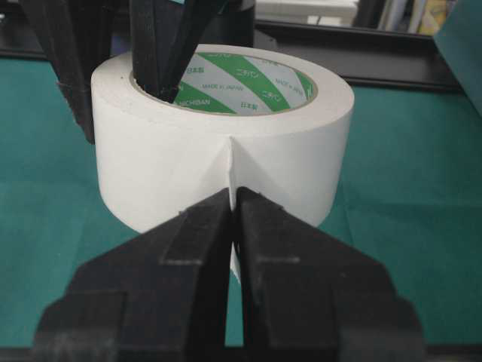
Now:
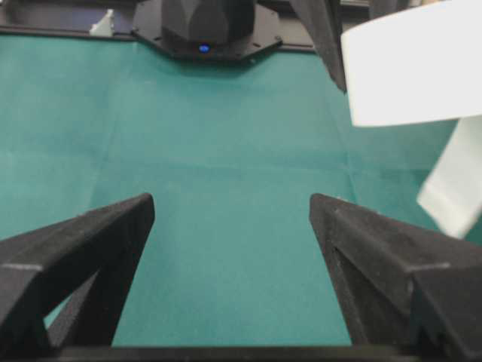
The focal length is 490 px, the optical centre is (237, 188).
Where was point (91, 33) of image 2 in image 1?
hidden
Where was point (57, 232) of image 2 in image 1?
on the gripper
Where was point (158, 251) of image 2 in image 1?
hidden
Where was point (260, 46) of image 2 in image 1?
hidden
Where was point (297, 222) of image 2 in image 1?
hidden
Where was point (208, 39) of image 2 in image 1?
hidden
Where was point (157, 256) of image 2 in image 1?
hidden
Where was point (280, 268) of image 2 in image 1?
hidden
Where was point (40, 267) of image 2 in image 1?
on the gripper
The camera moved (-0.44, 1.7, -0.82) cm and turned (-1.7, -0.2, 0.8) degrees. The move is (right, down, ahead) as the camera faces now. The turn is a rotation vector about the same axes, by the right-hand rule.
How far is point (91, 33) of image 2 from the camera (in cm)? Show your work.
Match in image 1: hidden, so can't triangulate
Estimated depth ≈ 63.7 cm
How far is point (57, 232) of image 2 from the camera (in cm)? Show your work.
Match in image 1: it moves with the camera, so can't triangulate
Estimated depth ≈ 10.9 cm
